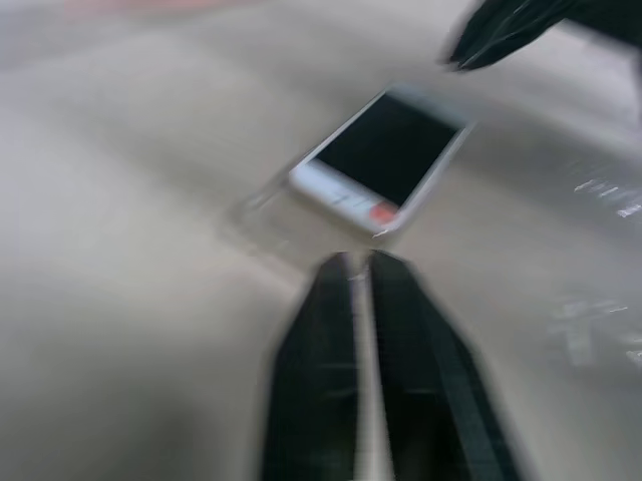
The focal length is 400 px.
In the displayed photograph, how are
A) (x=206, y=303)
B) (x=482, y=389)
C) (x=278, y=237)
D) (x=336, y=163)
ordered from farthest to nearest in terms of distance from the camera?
1. (x=336, y=163)
2. (x=278, y=237)
3. (x=206, y=303)
4. (x=482, y=389)

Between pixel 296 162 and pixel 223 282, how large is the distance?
3.42 inches

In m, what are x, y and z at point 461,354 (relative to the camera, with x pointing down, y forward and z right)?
(0.019, 0.066, 0.024)

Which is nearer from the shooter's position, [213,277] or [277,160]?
[213,277]

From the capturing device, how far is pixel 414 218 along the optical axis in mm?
200

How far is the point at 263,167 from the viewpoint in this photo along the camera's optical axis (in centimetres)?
19.8

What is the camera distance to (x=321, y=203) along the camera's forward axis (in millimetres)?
190

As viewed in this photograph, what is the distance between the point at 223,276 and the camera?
14.7 centimetres

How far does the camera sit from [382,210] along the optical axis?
0.644 ft

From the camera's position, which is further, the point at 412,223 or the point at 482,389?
the point at 412,223

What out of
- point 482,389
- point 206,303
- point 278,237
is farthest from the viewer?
point 278,237

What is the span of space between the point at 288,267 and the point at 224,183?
0.177ft

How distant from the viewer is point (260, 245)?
16.3 centimetres

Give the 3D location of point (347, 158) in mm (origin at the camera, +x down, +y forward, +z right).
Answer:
(-45, 214, 14)

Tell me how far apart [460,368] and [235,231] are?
0.12 m

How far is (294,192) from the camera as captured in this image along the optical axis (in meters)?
0.19

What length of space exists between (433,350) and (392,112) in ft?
0.72

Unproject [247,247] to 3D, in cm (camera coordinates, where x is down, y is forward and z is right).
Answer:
(0.2, 16.0, -3.0)

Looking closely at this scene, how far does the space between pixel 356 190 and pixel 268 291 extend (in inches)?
3.07

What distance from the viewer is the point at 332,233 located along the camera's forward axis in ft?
0.59

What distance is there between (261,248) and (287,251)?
1.1 cm

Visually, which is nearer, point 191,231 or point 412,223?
point 191,231

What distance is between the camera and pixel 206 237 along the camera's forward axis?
158 millimetres
